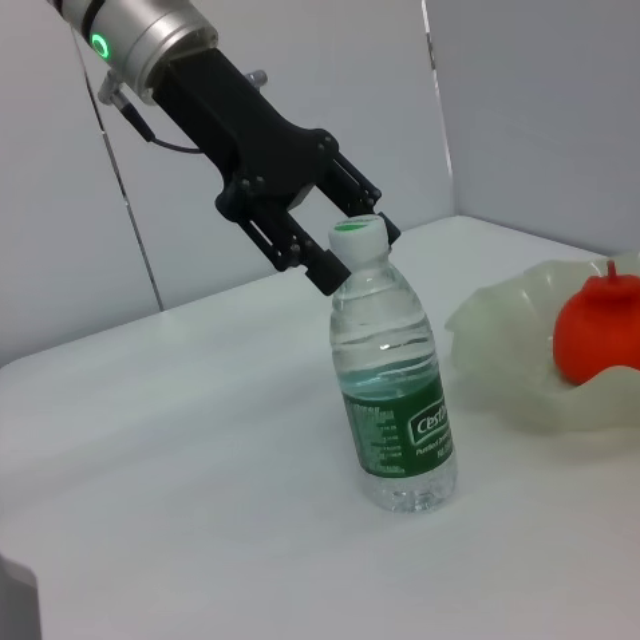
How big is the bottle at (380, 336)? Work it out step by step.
Real span: about 18.0 cm
Endpoints: (358, 217), (414, 511)
Span in the image = sqrt((414 - 358)^2 + (511 - 217)^2) = 299 px
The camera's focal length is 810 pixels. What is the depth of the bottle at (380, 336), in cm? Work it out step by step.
Depth = focal length * real span / span in the image = 810 * 18.0 / 299 = 48.8 cm
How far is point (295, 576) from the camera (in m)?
0.46
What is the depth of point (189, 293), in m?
0.99
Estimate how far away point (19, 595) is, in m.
1.01
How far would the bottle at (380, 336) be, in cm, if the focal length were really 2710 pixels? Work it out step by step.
Depth = focal length * real span / span in the image = 2710 * 18.0 / 299 = 163.1 cm
